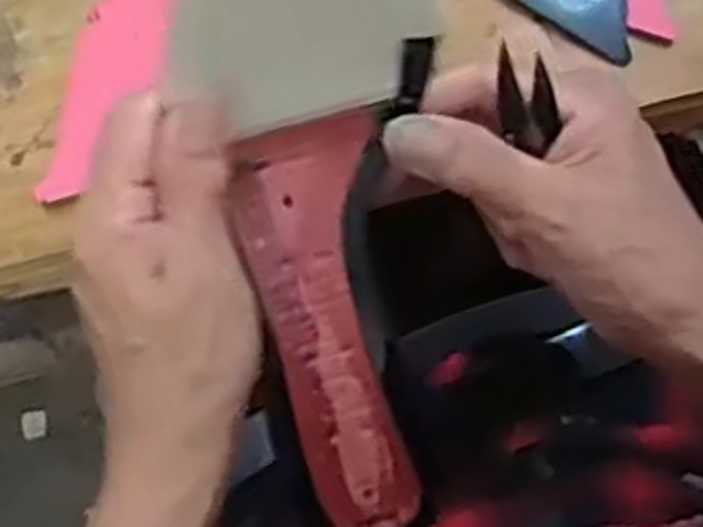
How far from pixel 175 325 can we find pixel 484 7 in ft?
0.71

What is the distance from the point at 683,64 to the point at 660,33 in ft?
0.05

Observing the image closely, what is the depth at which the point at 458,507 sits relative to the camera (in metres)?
0.54

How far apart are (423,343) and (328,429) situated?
0.20 meters

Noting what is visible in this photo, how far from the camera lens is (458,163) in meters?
0.38

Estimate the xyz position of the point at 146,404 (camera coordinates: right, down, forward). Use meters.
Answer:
(-0.062, 0.043, 0.359)

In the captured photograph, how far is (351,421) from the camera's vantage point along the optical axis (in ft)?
1.36

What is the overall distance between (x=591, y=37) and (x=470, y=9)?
0.172 feet

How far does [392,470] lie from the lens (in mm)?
419

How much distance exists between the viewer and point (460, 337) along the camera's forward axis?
0.61 m

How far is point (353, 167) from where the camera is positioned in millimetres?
388

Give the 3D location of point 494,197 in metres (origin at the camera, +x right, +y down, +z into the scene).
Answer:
(0.046, -0.021, 0.377)

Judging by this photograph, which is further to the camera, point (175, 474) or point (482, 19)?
point (482, 19)

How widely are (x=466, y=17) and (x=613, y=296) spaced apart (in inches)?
6.64

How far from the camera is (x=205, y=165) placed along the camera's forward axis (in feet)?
1.19

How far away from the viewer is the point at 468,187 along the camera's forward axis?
378mm

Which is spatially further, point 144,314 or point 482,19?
point 482,19

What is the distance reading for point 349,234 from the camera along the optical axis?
1.297 ft

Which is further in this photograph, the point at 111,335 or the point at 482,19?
the point at 482,19

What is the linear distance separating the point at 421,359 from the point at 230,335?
24.0 centimetres

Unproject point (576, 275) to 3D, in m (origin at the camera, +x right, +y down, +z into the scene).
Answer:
(0.073, 0.004, 0.382)
